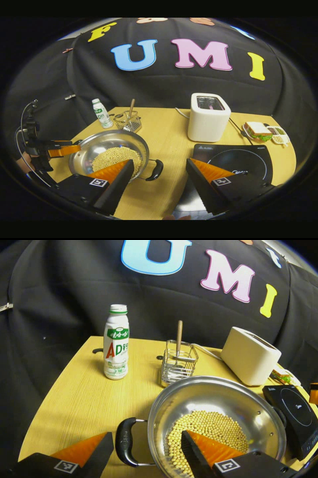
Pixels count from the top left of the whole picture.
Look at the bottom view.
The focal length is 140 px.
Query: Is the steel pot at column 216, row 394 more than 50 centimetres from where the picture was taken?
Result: no
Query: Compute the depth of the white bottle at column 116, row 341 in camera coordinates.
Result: Around 28.0 centimetres.
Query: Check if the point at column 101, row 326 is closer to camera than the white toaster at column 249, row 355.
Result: no
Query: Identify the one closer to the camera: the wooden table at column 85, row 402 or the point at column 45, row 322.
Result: That would be the wooden table at column 85, row 402.
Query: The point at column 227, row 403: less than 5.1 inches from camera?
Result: no
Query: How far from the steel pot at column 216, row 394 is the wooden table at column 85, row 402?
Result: Somewhere around 28.6 centimetres.
